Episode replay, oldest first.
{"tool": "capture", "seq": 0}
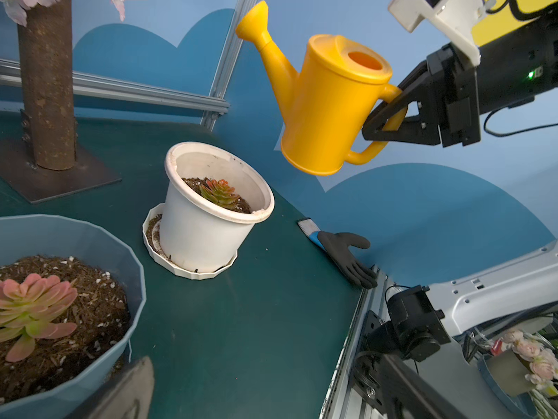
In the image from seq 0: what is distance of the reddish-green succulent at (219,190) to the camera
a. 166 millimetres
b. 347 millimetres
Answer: b
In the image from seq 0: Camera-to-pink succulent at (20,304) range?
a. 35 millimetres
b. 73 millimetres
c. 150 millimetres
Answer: c
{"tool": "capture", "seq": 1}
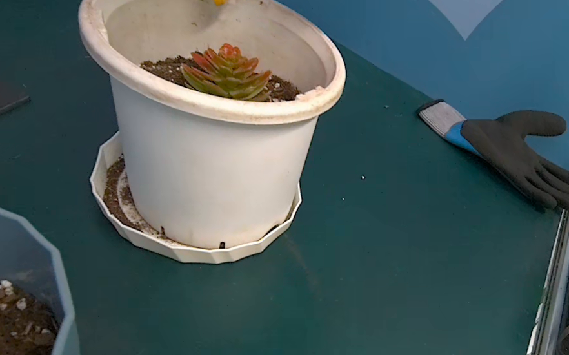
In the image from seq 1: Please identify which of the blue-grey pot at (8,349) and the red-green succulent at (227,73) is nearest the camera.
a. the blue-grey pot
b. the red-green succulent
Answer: a
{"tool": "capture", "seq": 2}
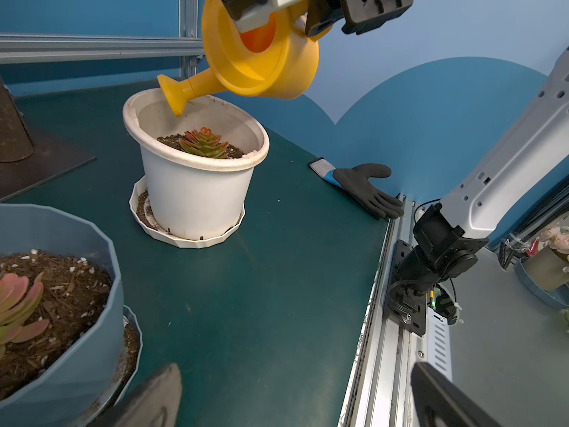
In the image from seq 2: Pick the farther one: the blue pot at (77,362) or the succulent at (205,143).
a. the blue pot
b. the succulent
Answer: b
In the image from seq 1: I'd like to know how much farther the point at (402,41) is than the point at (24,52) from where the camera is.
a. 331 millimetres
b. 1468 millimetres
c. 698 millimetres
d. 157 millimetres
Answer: d
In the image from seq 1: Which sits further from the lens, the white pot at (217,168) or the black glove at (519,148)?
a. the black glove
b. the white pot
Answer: a
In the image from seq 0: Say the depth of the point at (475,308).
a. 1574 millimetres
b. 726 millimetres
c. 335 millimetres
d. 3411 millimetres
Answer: c
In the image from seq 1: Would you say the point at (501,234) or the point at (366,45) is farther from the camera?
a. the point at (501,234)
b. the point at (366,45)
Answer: b
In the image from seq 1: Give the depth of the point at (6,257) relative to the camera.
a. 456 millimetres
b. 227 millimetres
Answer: b
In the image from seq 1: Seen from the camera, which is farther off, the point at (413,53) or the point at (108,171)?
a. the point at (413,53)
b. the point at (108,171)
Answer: a
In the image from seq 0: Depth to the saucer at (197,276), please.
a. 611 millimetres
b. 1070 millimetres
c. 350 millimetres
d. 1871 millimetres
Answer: c
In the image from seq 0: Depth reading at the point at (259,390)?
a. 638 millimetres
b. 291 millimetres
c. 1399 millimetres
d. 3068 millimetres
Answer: b
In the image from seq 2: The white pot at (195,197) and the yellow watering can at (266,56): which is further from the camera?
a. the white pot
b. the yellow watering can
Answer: a
